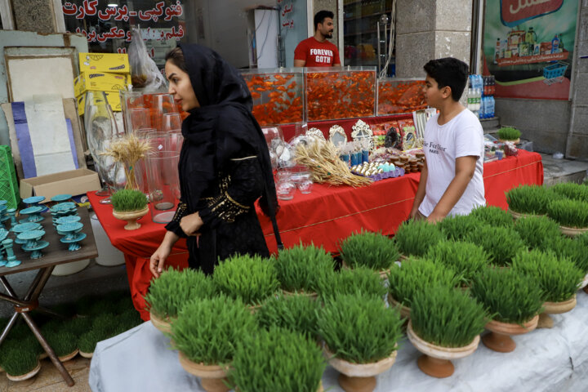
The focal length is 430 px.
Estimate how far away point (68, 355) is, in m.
2.377
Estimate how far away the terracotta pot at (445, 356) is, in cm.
92.2
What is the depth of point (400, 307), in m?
1.021
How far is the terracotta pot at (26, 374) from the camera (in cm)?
222.5
